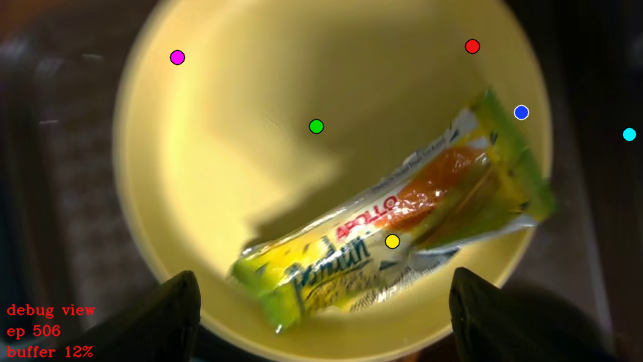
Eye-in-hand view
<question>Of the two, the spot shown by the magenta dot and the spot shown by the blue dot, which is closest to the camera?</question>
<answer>It looks like the spot shown by the blue dot is nearer.</answer>
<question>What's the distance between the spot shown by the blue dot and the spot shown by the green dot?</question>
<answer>~8.6 centimeters</answer>
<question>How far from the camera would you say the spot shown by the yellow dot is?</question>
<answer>About 14.3 centimeters.</answer>
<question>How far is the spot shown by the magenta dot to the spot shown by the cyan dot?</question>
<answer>About 19.8 centimeters.</answer>
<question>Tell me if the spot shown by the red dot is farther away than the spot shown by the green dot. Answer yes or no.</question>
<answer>No.</answer>
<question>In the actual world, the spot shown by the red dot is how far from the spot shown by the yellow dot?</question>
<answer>Somewhere around 8.8 centimeters.</answer>
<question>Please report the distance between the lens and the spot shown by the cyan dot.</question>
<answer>Approximately 13.0 centimeters.</answer>
